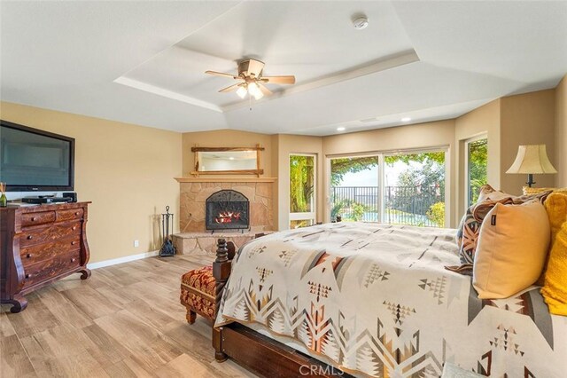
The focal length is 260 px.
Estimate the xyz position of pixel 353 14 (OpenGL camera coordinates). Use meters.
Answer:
(0.52, 1.30, -1.91)

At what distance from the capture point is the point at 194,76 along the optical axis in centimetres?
298

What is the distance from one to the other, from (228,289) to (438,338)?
1293 millimetres

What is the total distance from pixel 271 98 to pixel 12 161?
311cm

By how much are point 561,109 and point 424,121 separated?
1792mm

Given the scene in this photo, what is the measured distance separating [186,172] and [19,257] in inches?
112

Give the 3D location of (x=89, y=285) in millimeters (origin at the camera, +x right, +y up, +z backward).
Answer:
(-2458, -1215, -3227)

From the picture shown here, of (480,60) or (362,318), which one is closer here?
(362,318)

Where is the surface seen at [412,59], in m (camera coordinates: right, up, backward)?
(1.22, 1.22, -2.42)

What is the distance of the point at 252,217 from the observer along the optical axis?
5.28 meters

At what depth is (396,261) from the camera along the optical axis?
4.64ft

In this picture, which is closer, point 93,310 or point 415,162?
point 93,310

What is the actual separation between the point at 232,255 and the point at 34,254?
237 centimetres

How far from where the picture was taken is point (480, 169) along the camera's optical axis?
3809mm

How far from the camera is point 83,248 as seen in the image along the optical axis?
11.2 ft

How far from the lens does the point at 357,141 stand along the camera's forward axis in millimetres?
5129

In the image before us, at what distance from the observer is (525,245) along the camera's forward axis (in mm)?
1041

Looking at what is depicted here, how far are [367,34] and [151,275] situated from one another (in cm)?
387

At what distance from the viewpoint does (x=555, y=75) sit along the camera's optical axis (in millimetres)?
2520

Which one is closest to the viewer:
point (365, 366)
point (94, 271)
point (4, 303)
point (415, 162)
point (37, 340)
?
point (365, 366)

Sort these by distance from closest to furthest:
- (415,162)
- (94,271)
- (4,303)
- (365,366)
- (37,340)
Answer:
(365,366) < (37,340) < (4,303) < (94,271) < (415,162)

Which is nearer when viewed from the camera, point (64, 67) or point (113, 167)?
point (64, 67)

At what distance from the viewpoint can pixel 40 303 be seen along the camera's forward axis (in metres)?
2.72
